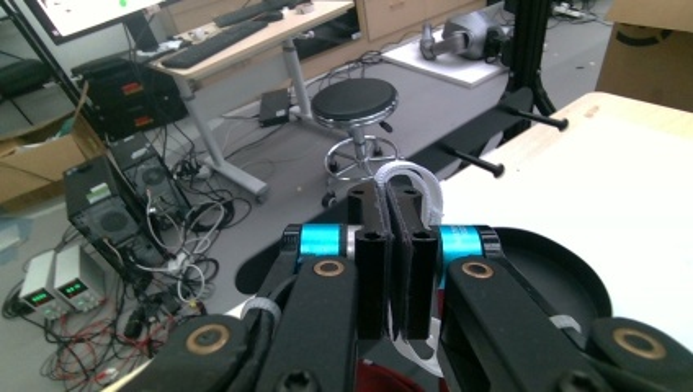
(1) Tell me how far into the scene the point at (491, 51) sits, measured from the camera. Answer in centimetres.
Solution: 222.2 cm
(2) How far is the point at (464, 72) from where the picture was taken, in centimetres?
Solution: 222.2 cm
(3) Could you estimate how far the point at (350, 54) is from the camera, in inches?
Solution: 114.6 in
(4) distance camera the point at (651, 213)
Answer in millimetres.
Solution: 396 mm
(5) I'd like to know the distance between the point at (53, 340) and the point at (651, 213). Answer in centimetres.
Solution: 173.0 cm
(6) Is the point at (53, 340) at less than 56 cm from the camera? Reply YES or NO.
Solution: NO
